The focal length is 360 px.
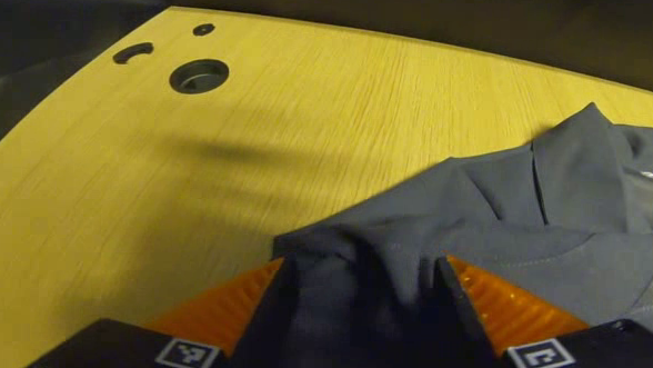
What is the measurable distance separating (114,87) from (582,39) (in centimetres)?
44.4

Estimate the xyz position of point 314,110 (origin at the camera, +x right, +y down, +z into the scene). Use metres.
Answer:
(-0.009, -0.061, 0.258)

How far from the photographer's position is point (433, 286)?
0.148 metres

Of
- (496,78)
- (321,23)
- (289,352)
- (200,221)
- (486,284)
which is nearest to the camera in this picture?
(486,284)

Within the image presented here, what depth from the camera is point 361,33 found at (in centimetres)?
32.4

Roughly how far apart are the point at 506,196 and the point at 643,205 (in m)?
0.116

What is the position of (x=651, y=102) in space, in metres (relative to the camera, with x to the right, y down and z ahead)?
(0.351, -0.075, 0.257)

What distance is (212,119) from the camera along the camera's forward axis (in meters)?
0.254

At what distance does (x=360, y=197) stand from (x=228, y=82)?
162mm

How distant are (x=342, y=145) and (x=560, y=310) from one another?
17.7 cm

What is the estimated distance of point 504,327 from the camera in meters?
0.089

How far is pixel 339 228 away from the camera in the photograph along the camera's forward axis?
0.185 meters

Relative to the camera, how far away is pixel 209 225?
0.199m

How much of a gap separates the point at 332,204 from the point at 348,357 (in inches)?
3.94

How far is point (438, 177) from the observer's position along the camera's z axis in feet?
0.682

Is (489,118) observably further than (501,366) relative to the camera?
Yes

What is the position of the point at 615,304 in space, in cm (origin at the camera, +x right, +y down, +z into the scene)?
(15.4, 9.0, 14.1)

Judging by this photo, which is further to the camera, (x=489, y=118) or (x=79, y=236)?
(x=489, y=118)

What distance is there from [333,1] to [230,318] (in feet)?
1.029

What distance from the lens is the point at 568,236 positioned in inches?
6.74

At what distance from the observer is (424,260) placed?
0.170m

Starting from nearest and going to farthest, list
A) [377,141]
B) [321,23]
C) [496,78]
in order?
[377,141] → [496,78] → [321,23]

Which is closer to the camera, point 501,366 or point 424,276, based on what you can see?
point 501,366
